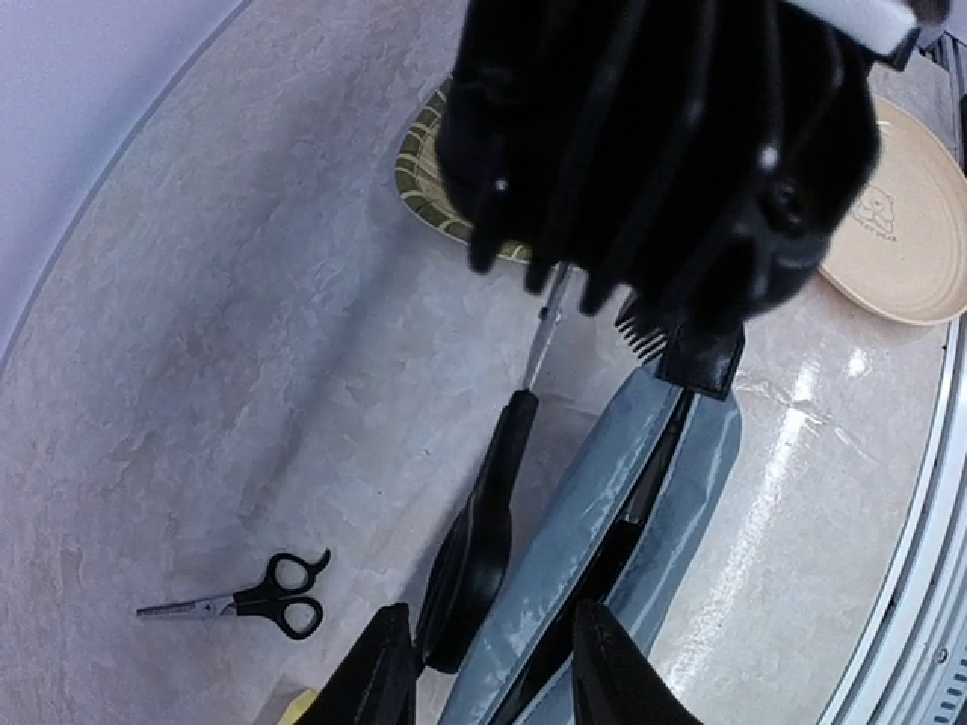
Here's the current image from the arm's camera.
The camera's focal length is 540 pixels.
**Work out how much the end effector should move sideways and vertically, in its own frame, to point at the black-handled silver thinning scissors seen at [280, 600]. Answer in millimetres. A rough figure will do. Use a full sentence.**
The gripper should go 125 mm to the left and 168 mm down.

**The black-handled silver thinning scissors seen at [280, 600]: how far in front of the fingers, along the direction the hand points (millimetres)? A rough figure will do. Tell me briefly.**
Estimated 132 mm.

